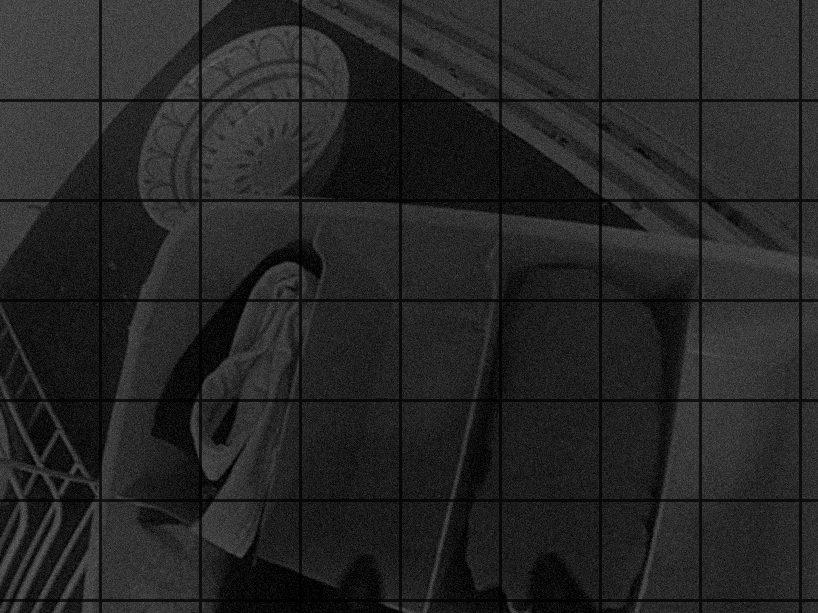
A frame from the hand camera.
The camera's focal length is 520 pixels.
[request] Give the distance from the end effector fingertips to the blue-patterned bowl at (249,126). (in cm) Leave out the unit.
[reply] 27
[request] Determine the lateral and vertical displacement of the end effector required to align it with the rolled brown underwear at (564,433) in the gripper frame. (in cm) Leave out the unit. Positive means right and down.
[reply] (3, 0)
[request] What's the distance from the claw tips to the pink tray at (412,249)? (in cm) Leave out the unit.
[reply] 11
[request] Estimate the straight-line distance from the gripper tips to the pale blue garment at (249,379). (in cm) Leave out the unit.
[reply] 10
